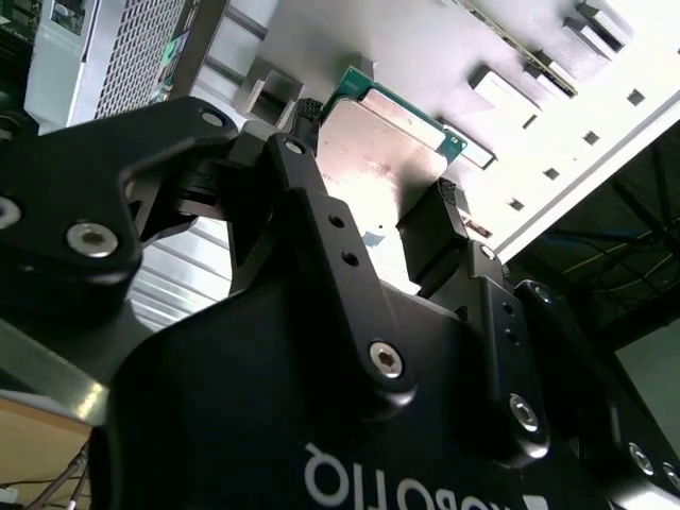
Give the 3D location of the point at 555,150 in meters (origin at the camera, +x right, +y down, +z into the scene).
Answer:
(0.184, -0.087, 0.354)

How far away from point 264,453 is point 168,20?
0.245 m

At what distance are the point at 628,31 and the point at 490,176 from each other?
0.452ft

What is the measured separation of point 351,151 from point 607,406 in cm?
10.4

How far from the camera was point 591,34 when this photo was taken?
0.271 m

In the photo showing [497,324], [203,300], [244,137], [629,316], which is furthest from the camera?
[629,316]

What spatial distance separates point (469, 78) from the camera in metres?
0.312

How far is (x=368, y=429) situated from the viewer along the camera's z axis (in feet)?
0.219

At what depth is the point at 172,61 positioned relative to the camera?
281 millimetres

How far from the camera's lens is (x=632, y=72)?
0.312m

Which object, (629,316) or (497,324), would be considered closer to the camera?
(497,324)

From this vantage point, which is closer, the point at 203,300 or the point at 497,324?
the point at 497,324

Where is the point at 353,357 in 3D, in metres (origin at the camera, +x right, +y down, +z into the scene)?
(0.002, 0.016, 0.066)

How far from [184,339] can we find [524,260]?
1.542 m

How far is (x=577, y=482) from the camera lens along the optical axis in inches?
3.26

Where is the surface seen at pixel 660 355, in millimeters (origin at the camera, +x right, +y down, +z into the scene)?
(931, 294, 1200)

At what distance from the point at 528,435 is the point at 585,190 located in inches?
14.45

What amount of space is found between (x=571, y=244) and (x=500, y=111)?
4.133 feet

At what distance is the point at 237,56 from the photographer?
307 millimetres

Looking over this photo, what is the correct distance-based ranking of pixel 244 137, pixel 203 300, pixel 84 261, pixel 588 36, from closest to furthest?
pixel 84 261 → pixel 244 137 → pixel 588 36 → pixel 203 300

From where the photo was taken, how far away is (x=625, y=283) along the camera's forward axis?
1519mm

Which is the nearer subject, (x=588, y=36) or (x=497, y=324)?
(x=497, y=324)

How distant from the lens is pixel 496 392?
7.8 cm
